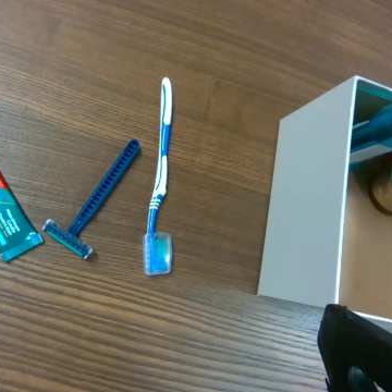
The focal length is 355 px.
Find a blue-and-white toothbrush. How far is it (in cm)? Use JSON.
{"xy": [159, 179], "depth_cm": 32.3}
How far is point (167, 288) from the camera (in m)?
0.316
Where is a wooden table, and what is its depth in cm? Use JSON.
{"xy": [75, 54], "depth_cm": 33.1}
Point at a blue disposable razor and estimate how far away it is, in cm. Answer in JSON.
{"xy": [94, 202], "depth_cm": 30.6}
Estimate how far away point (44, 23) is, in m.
0.328
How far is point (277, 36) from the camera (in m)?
0.396
